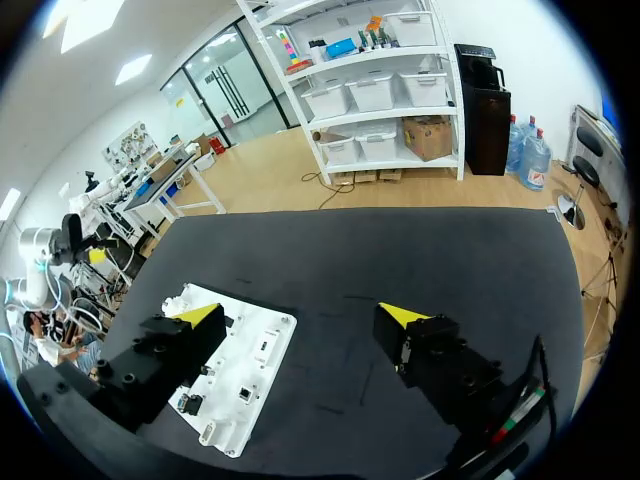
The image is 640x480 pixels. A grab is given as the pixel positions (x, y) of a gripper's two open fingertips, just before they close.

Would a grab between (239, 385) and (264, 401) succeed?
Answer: Yes

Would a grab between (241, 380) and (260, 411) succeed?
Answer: Yes

